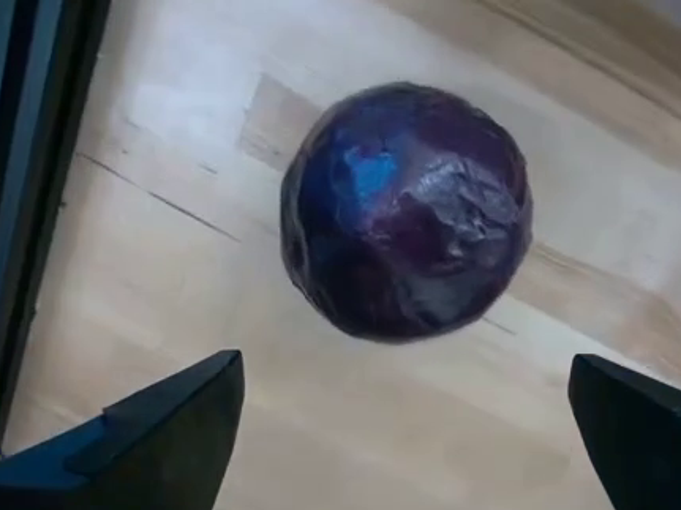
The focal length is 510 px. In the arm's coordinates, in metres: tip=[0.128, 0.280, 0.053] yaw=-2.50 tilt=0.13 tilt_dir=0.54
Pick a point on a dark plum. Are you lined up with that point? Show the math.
Dark plum: at (408, 204)
Spot straight below the gripper: (423, 336)
Gap right in the image ≈ -0.004 m
Gap up in the image ≈ 0.034 m
Image right, in the arm's axes = (cos(yaw), sin(yaw)) = (cos(-2.50), sin(-2.50)) = (-0.801, -0.598)
Image up, in the arm's axes = (-sin(yaw), cos(yaw)) = (0.598, -0.801)
Move = gap right * image right + gap up * image up = -0.004 * (-0.801, -0.598) + 0.034 * (0.598, -0.801) = (0.024, -0.025) m
New position = tip + move = (0.128, 0.280) + (0.024, -0.025) = (0.152, 0.255) m
Length of the move = sqrt(0.024^2 + (-0.025)^2) = 0.035 m
Lined up (within 0.02 m)? 0.035 >= 0.02, so no
